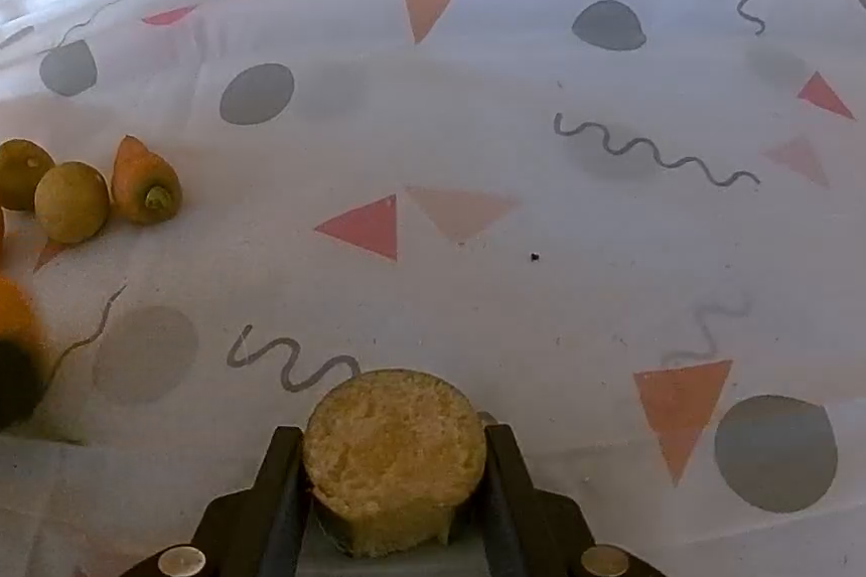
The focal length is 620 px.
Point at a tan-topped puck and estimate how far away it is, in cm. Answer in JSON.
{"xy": [395, 450], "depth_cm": 10.4}
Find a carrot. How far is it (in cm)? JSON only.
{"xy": [143, 182], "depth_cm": 17.5}
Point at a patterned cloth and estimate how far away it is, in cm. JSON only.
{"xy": [804, 251], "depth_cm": 14.5}
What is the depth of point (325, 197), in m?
0.182
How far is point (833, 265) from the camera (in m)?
0.141
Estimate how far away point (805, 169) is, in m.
0.166
